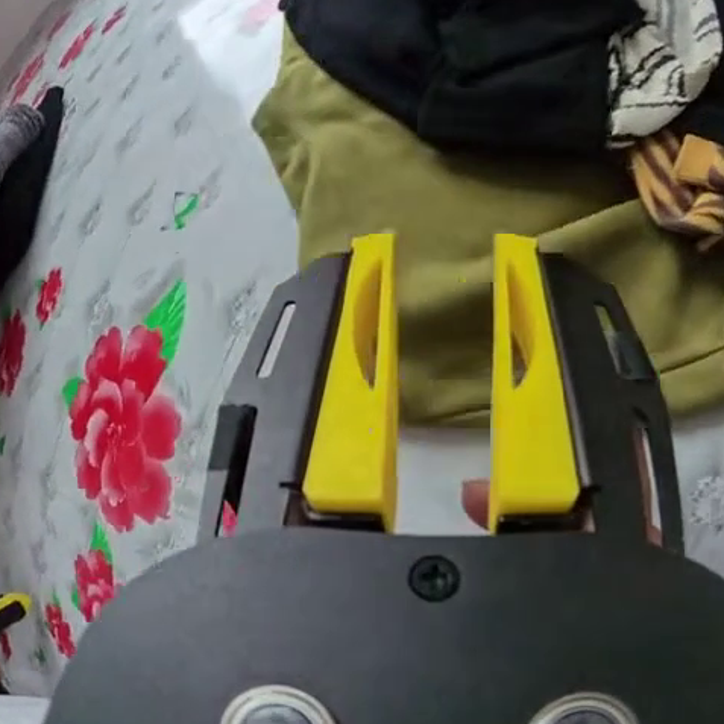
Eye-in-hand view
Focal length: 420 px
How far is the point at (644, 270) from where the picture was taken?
Around 19.4 cm.
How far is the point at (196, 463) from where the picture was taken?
Around 33.2 cm.
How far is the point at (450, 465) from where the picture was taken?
Around 24.5 cm.
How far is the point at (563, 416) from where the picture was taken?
Around 7.1 cm.
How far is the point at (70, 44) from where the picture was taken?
Around 75.8 cm.
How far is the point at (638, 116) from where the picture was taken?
Around 17.1 cm.
